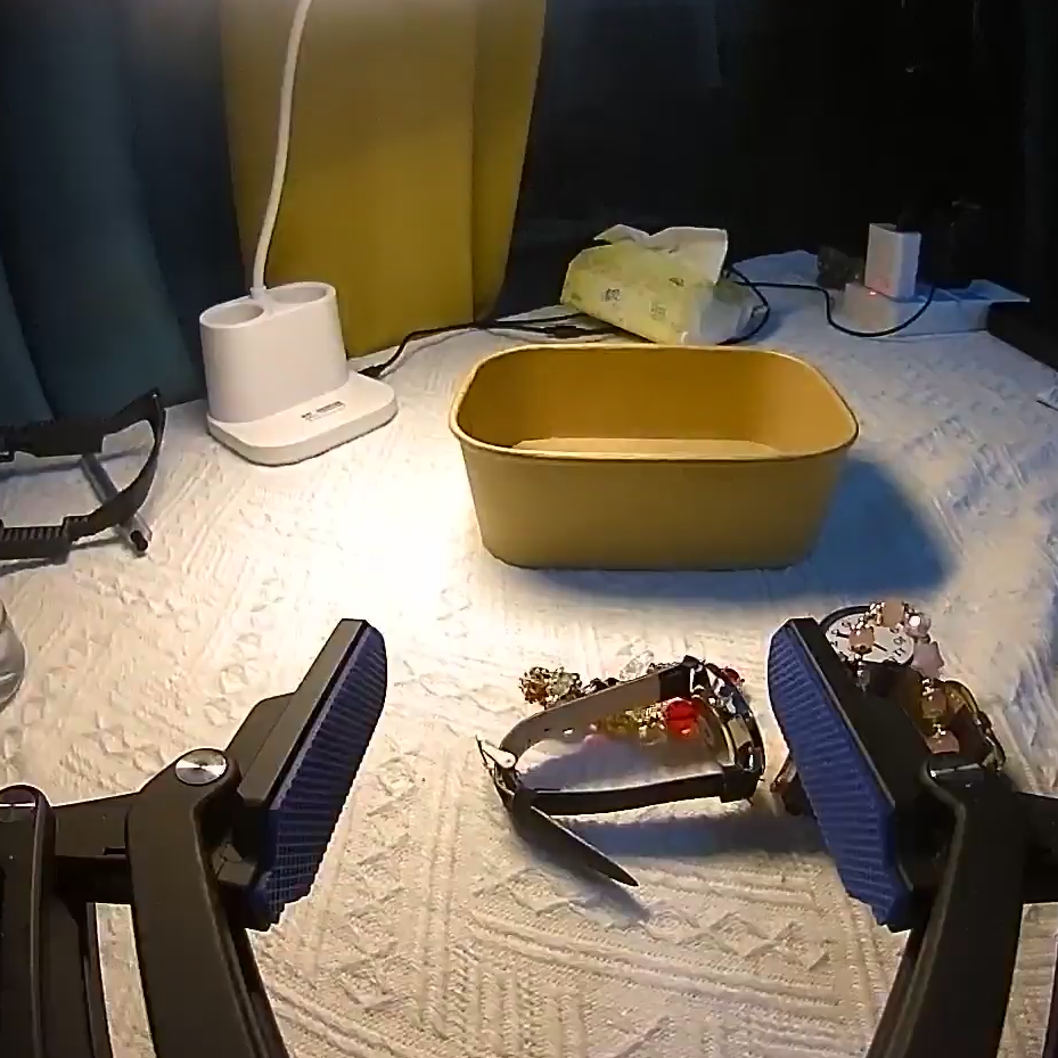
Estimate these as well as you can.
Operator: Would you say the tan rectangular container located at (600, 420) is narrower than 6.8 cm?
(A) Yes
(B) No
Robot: B
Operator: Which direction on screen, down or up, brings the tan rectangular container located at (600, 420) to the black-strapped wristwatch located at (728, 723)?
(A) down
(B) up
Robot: A
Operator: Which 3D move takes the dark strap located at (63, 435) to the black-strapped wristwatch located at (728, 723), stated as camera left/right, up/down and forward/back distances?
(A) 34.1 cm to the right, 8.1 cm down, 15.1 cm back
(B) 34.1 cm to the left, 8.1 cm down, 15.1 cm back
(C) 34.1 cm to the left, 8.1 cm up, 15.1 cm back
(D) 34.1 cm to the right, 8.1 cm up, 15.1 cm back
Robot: A
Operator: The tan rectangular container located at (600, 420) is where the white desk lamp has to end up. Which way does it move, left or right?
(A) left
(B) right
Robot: B
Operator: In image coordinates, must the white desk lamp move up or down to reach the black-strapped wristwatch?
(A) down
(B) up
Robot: A
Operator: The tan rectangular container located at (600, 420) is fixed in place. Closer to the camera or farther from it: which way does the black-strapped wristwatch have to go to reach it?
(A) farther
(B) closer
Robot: A
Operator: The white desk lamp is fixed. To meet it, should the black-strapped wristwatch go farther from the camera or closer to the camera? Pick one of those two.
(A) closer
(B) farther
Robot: B
